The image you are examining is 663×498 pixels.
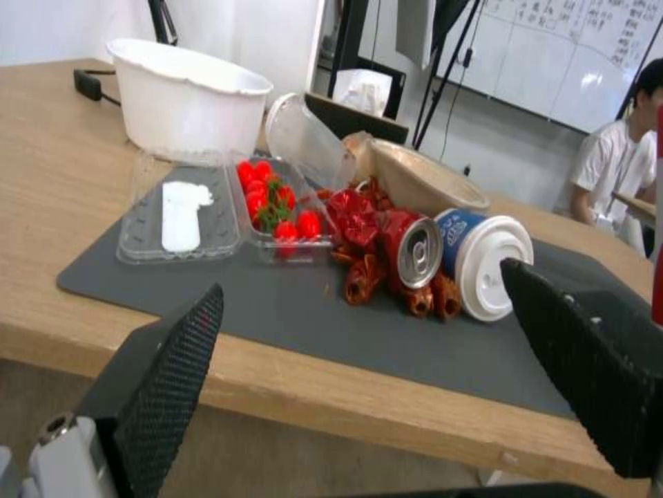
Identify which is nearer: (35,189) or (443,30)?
(35,189)

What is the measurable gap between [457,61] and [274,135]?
7.299 feet

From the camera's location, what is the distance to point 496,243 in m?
0.318

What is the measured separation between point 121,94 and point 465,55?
2.400m

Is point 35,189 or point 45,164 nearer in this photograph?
point 35,189

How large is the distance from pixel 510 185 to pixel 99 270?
326.8cm

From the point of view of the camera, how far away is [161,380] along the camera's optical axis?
0.076 m

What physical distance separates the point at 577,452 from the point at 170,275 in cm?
32.4

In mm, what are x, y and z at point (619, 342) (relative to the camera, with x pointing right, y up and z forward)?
(65, -15, 76)

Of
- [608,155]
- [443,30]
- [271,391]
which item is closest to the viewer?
[271,391]

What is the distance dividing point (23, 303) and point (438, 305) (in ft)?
1.043

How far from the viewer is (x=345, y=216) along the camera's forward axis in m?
0.351

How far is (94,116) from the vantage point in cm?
47.5

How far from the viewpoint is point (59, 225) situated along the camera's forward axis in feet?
0.894

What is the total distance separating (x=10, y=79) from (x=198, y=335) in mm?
638

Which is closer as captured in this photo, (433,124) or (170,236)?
(170,236)

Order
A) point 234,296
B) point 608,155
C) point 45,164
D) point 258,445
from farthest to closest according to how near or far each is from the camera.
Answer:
point 608,155, point 258,445, point 45,164, point 234,296

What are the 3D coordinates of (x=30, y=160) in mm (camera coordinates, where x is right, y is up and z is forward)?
(-313, 74, 337)

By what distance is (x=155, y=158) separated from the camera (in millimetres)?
424

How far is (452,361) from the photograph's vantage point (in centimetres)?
28.3

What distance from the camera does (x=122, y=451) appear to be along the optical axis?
6.3 cm

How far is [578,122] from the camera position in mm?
2475

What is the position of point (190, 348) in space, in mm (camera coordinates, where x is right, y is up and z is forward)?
(-39, -19, 90)
